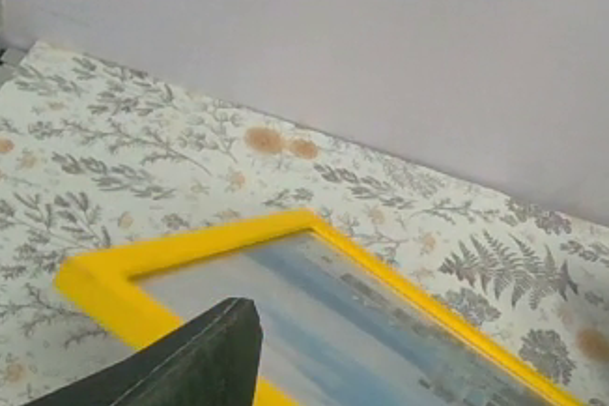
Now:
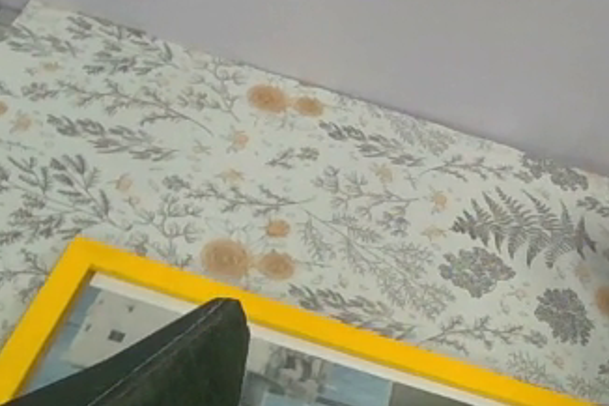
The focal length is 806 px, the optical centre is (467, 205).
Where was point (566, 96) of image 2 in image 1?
[552, 143]
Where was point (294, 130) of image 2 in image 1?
[289, 171]
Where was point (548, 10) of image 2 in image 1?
[536, 62]
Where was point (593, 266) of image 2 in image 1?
[575, 308]
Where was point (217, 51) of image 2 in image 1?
[217, 93]
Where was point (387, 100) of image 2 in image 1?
[379, 143]
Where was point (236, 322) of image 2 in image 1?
on the gripper
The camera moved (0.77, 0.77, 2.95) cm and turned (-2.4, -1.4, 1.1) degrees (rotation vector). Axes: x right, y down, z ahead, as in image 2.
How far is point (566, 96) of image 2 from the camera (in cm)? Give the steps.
In image 1: (552, 143)
Lens distortion: small
Corrected for the turn = (552, 143) rotated by (2.4, 1.4, -1.1) degrees = (571, 107)
Shift in y = 107 - 96 = 11 px
Pixels from centre = 107 - 205 = -98 px
Depth = (focal length * move down - pixels from centre * move ahead) / shift = (806 * 0.77 - (-98) * 2.95) / 11 = (620.62 - (-289.1)) / 11 = 909.72 / 11 = 82.7 cm
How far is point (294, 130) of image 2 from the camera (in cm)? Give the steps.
In image 1: (289, 171)
Lens distortion: small
Corrected for the turn = (289, 171) rotated by (2.4, 1.4, -1.1) degrees = (308, 141)
Shift in x = 308 - 294 = 14 px
Pixels from centre = 308 - 467 = -159 px
Depth = (focal length * move right - pixels from centre * move ahead) / shift = (806 * 0.77 - (-159) * 2.95) / 14 = (620.62 - (-469.05)) / 14 = 1089.67 / 14 = 77.8 cm
